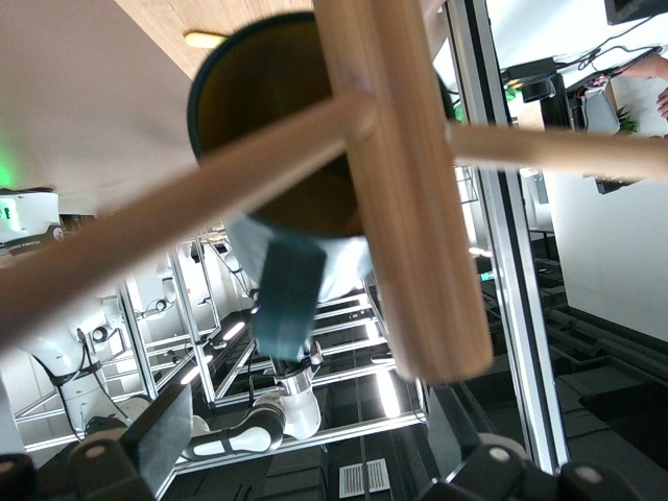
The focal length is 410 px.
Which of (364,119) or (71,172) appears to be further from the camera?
(71,172)

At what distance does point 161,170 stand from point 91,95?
0.592 m

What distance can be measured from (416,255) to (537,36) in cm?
86.5

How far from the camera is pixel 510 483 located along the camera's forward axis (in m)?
0.094

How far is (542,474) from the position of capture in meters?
0.105

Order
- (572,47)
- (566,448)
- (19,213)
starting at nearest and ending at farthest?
(566,448) → (572,47) → (19,213)

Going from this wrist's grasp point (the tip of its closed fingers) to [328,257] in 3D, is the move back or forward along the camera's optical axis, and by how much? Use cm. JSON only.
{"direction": "back", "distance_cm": 5.7}

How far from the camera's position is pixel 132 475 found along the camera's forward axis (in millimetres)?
89

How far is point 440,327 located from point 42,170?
102.4cm

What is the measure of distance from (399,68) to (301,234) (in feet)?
0.145

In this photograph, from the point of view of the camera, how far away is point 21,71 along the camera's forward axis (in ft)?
1.496

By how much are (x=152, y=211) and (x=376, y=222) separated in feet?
0.167

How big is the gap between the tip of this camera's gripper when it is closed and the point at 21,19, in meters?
0.447

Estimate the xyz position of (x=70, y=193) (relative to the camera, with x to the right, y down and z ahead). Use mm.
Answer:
(-766, -176, 1152)

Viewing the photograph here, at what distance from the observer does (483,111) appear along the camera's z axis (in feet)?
1.617

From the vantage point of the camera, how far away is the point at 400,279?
9.3 centimetres

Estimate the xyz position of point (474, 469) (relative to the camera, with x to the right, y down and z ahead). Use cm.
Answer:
(3.4, 5.2, 9.8)

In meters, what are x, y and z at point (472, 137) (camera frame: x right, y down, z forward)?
(0.031, -0.027, 0.092)

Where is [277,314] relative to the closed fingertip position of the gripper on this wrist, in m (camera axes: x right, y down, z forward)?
(-0.006, -0.046, -0.054)

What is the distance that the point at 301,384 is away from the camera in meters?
1.022

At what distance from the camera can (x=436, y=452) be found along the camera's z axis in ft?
0.460

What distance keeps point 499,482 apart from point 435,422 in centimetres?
4.8

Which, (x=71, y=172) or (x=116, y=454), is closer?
(x=116, y=454)

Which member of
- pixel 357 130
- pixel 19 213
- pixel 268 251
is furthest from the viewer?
pixel 19 213

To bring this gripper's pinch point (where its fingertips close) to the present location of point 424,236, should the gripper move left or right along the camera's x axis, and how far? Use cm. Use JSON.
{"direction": "right", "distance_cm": 2.9}

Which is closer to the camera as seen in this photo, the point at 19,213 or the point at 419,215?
the point at 419,215

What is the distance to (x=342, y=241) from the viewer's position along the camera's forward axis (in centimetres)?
10.3
